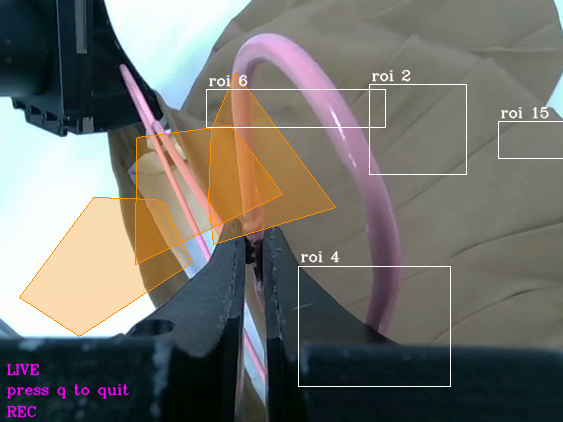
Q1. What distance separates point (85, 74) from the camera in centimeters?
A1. 27.6

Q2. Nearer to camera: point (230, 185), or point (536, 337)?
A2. point (536, 337)

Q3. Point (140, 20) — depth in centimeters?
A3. 52.7

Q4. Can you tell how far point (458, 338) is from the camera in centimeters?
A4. 30.7

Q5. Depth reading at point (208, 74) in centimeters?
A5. 42.0

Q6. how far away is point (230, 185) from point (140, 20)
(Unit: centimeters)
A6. 28.2

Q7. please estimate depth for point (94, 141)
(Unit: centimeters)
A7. 46.9

